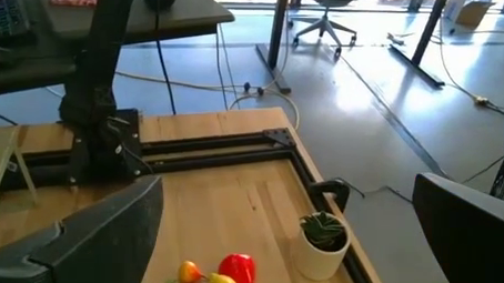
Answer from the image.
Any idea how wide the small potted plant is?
73 millimetres
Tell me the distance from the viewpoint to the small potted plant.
529 millimetres
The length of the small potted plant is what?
103 millimetres
